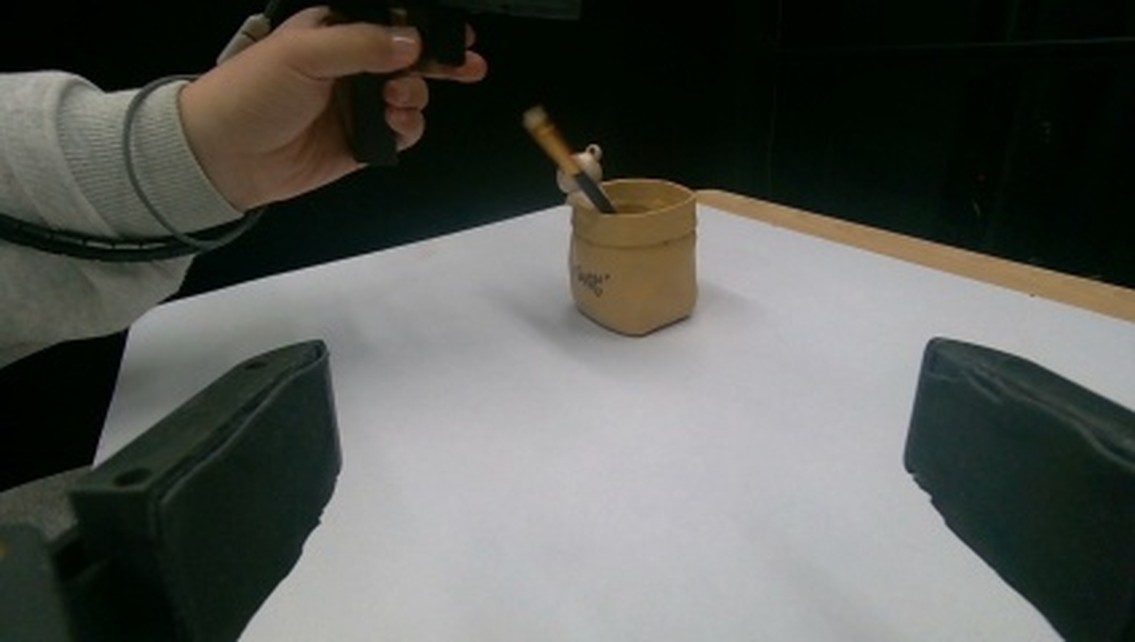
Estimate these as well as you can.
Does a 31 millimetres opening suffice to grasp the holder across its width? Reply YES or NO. NO
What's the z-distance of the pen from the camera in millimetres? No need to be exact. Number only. 343
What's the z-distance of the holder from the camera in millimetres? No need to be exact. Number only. 330
